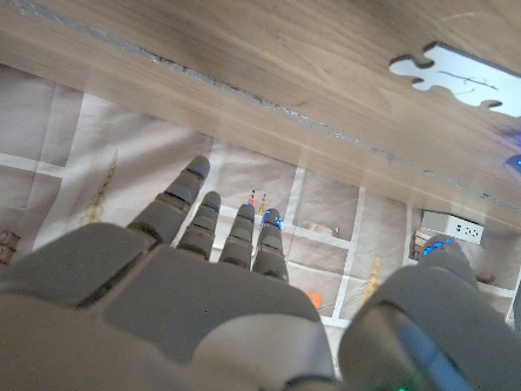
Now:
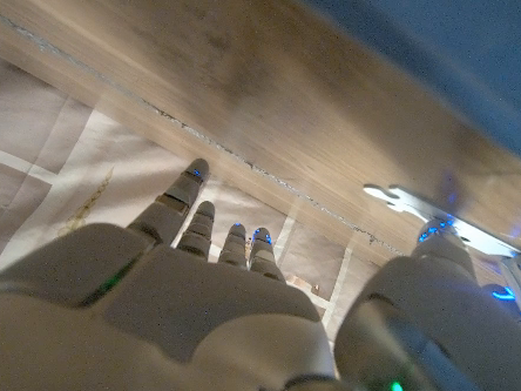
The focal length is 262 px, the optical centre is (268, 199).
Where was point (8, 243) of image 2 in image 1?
[35, 241]
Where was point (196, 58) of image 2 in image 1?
out of view
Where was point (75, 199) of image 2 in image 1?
[88, 187]
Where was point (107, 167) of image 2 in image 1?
[111, 150]
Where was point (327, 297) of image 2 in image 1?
[348, 238]
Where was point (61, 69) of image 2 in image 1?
[45, 41]
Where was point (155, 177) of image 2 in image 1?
[159, 152]
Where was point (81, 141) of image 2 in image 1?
[80, 129]
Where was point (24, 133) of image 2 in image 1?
[21, 131]
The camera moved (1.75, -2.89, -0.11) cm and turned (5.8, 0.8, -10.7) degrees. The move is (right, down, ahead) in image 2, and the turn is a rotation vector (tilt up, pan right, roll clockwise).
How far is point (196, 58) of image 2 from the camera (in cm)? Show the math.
Same point in image 1: out of view, so can't triangulate
Depth by eye: about 10.4 cm
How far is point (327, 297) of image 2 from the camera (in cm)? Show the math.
Same point in image 1: (348, 238)
Lens distortion: small, but non-square pixels can throw off triangulation
Depth by eye: about 58.5 cm
